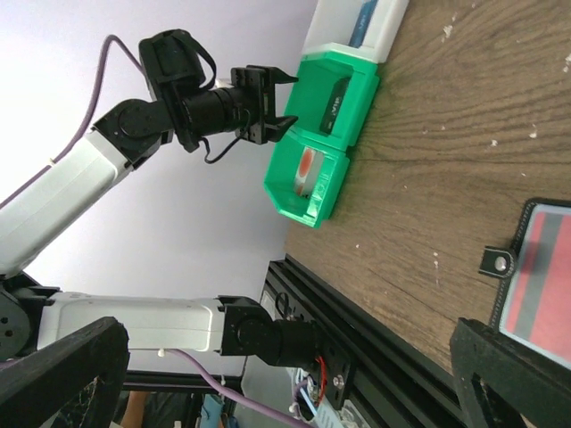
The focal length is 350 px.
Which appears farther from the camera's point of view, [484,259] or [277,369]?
[277,369]

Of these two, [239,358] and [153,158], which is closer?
[153,158]

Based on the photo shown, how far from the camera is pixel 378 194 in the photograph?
43.6cm

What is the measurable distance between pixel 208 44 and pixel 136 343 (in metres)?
0.57

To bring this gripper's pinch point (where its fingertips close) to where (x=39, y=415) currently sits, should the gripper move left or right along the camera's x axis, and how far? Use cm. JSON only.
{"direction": "left", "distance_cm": 4.7}

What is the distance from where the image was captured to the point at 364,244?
44.4cm

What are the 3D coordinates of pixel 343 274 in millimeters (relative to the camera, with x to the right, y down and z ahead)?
(81, 82, 477)

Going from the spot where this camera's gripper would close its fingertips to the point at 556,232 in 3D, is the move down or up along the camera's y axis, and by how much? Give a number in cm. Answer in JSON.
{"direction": "up", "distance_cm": 2.3}

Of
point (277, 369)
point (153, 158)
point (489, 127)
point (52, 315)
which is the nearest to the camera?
point (489, 127)

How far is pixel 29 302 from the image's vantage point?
0.36 metres

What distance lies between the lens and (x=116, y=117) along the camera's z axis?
389mm

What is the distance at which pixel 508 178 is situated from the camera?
0.27m

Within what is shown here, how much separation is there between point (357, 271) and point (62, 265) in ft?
1.85

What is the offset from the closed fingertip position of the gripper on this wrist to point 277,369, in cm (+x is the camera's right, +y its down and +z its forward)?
(-1.2, 24.3, 52.2)

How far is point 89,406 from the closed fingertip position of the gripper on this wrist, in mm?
50

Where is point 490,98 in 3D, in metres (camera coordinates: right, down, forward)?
(0.182, -0.102, 0.303)

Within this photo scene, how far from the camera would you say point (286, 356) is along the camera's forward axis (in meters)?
0.45

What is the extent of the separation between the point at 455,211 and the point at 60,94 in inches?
26.42

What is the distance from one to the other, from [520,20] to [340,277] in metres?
0.34

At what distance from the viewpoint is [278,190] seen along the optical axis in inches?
24.77

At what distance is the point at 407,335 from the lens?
0.34 meters

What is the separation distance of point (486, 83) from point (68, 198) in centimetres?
43.6

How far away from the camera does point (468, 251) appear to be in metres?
0.29

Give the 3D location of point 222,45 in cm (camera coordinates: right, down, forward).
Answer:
(-12.3, -33.8, 69.5)

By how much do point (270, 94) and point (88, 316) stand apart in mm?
354

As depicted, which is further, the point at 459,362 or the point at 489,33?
the point at 489,33

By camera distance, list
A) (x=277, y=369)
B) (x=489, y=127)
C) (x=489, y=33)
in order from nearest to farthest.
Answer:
(x=489, y=127)
(x=489, y=33)
(x=277, y=369)
